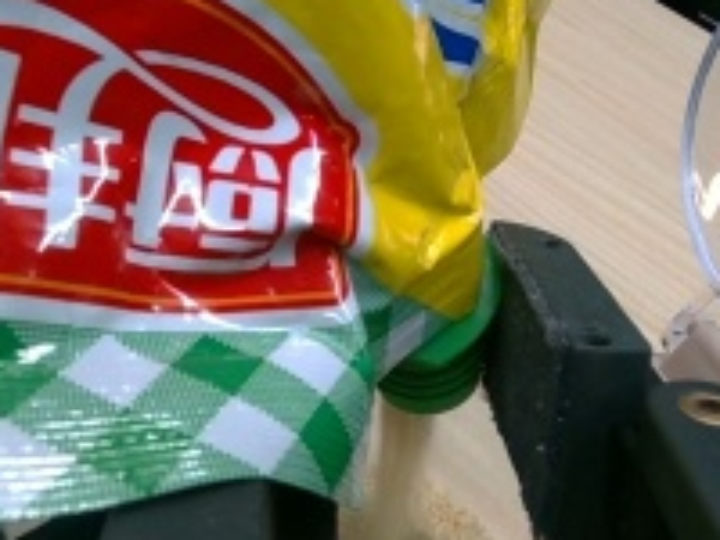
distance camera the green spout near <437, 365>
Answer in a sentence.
From where the picture was taken, the green spout near <437, 365> is about 3.6 inches away.

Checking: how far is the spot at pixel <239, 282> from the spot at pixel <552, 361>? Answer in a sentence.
In the real scene, the spot at pixel <239, 282> and the spot at pixel <552, 361> are separated by 1.2 inches, point to point.

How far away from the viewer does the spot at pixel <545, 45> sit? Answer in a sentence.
The spot at pixel <545, 45> lies at roughly 17.4 inches from the camera.

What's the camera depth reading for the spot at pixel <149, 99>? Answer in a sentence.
The depth at the spot at pixel <149, 99> is 2.7 inches.

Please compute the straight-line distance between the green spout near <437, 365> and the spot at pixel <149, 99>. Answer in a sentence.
Between the green spout near <437, 365> and the spot at pixel <149, 99>, the distance is 1.8 inches.

